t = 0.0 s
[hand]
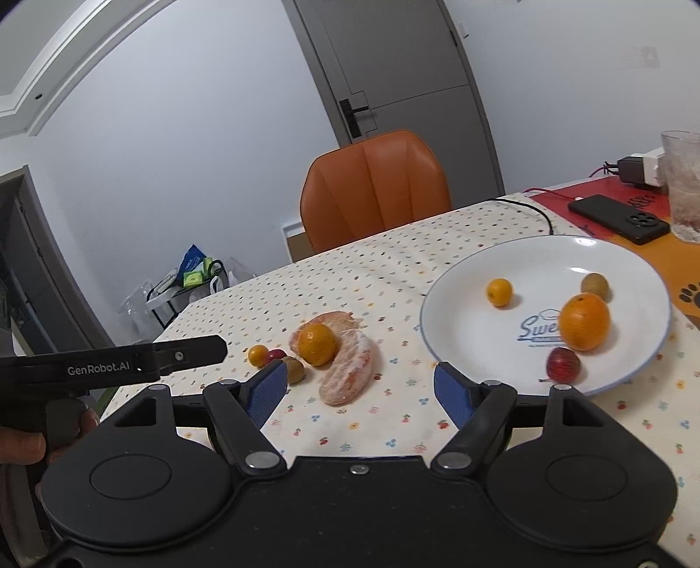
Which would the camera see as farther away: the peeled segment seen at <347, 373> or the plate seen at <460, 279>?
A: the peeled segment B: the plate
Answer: B
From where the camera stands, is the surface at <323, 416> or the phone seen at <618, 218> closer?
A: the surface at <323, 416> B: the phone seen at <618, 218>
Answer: A
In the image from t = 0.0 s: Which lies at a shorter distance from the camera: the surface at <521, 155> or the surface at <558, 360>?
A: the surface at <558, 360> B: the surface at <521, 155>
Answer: A
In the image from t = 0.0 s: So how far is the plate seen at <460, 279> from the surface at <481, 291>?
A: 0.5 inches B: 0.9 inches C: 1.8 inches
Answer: B
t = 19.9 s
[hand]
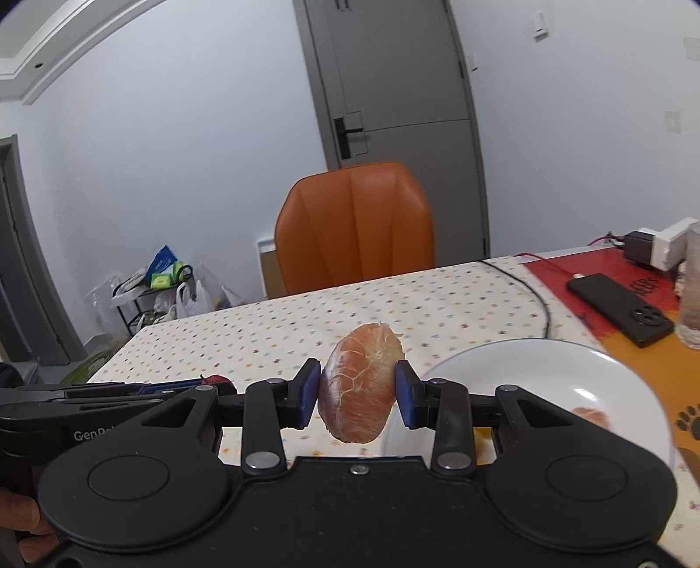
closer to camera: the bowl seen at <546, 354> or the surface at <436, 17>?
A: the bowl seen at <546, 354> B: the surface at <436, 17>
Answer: A
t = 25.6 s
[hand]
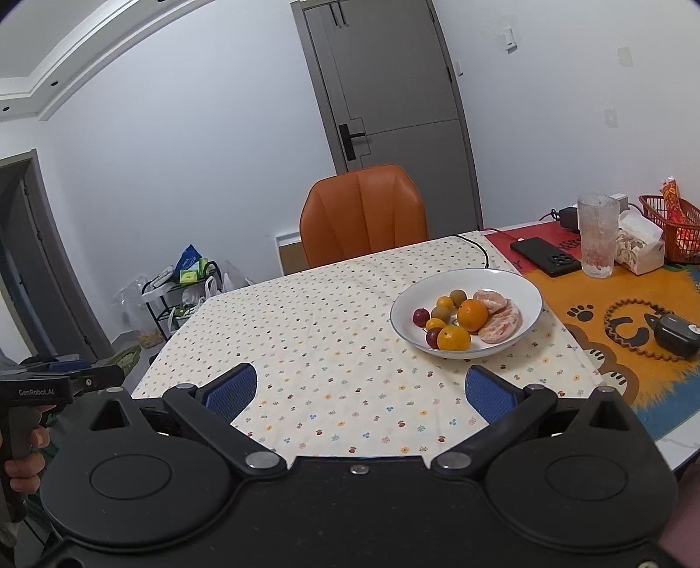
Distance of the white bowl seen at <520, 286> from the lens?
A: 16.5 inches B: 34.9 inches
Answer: A
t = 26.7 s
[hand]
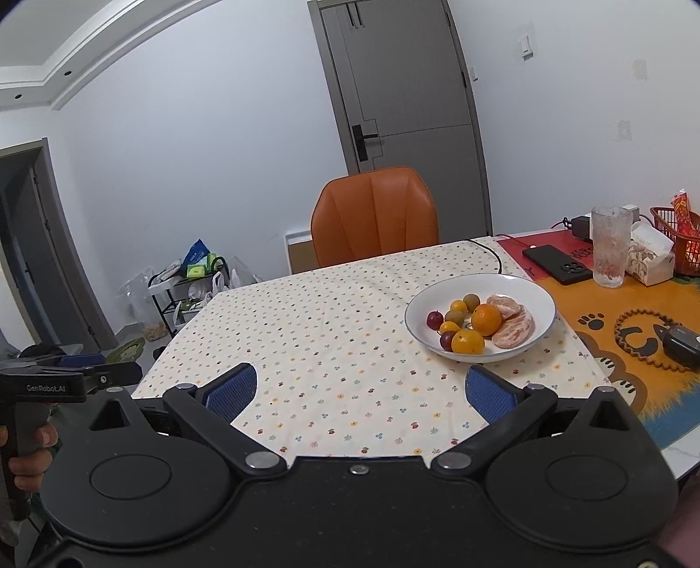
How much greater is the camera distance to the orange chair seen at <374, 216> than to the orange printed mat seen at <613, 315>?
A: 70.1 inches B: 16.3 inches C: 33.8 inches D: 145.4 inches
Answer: C
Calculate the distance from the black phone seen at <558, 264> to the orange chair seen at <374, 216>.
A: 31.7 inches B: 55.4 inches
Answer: A
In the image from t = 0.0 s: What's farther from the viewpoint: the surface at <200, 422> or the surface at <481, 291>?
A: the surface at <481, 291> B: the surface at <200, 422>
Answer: A
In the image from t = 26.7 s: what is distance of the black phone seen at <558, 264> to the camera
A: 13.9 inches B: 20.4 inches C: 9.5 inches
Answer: B
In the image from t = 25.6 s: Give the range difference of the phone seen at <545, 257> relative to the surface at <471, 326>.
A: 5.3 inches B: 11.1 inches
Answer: A
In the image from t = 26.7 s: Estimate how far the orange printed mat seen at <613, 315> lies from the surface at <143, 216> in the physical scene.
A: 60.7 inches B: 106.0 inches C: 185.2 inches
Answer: B
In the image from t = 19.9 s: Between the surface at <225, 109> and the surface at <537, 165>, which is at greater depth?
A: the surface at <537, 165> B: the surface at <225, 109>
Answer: B
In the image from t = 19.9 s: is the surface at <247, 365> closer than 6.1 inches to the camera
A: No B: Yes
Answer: A
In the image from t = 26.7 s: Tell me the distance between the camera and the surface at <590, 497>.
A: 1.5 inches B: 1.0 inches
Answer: A
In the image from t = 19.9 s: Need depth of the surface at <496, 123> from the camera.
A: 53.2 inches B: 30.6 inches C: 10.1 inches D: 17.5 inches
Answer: A
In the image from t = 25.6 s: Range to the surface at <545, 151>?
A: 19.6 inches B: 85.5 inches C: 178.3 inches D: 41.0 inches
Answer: D
